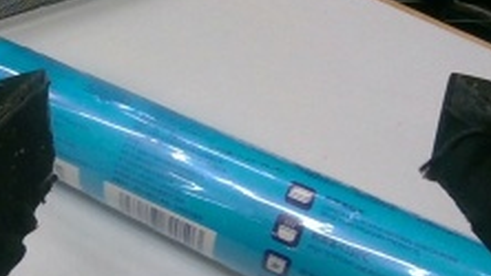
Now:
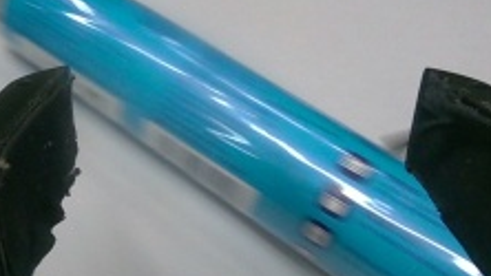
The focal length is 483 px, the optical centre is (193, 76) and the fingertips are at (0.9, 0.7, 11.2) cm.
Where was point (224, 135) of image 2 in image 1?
[179, 185]
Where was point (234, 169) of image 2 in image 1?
[191, 215]
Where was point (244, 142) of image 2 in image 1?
[198, 188]
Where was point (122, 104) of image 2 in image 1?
[81, 171]
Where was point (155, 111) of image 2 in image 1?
[113, 172]
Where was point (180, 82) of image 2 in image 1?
[134, 142]
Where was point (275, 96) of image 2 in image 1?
[222, 142]
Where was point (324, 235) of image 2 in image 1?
[281, 263]
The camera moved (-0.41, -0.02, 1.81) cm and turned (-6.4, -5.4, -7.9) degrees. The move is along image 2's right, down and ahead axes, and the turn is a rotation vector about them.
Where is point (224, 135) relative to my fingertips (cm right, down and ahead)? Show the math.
Same point in image 1: (179, 185)
Lens distortion: small
With the camera's turn undone = (179, 185) rotated by (6.4, 5.4, 7.9) degrees = (213, 130)
Parallax in x = 213 - 224 = -11 px
Pixels from centre = 213 - 193 = 20 px
Depth = (focal length * move right - pixels from centre * move ahead) / parallax = (483 * (-0.41) - 20 * 1.81) / (-11) = (-198.03 - 36.2) / (-11) = -234.23 / (-11) = 21.3 cm
Right of the camera = (x - centre x) * depth / focal length = (224 - 193) * 21.3 / 483 = 1.4 cm
Down from the camera = (y - centre y) * depth / focal length = (135 - 76) * 21.3 / 483 = 2.6 cm
From the fingertips = (right, down, depth) - fingertips = (1.4, 2.6, 21.3) - (0.9, 0.7, 11.2) = (0.5, 1.9, 10.1) cm
Would the fingertips close on that exact spot? no
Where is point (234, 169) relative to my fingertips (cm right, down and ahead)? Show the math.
Same point in image 1: (191, 215)
Lens distortion: small, but the parallax is too slight for a reliable depth
Depth ≈ 20.8 cm
Right of the camera = (x - centre x) * depth / focal length = (234 - 193) * 20.8 / 483 = 1.8 cm
Down from the camera = (y - centre y) * depth / focal length = (169 - 76) * 20.8 / 483 = 4.0 cm
From the fingertips = (right, down, depth) - fingertips = (1.8, 4.0, 20.8) - (0.9, 0.7, 11.2) = (0.9, 3.3, 9.6) cm
Would the fingertips close on that exact spot? no
